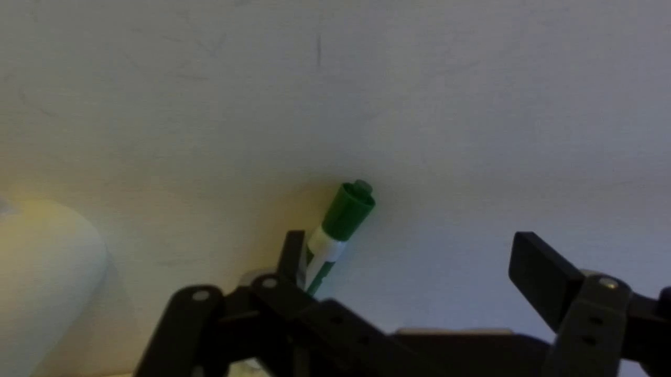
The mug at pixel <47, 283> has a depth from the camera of 0.170 m.
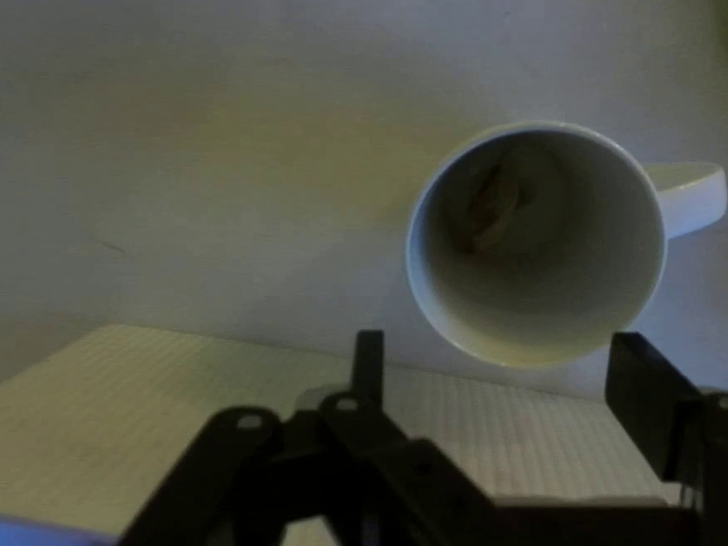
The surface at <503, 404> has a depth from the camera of 0.293 m.
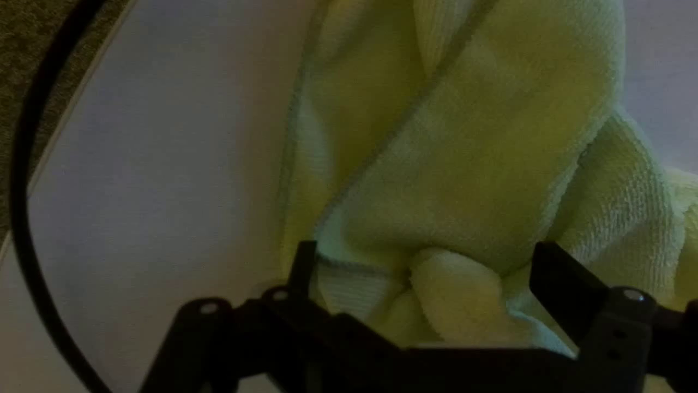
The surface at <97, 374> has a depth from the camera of 0.183 m.
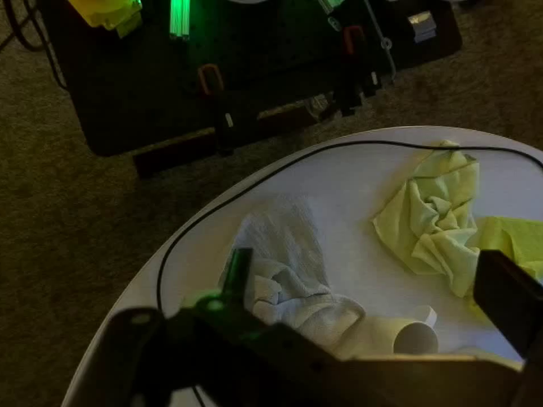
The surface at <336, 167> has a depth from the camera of 0.732 m.
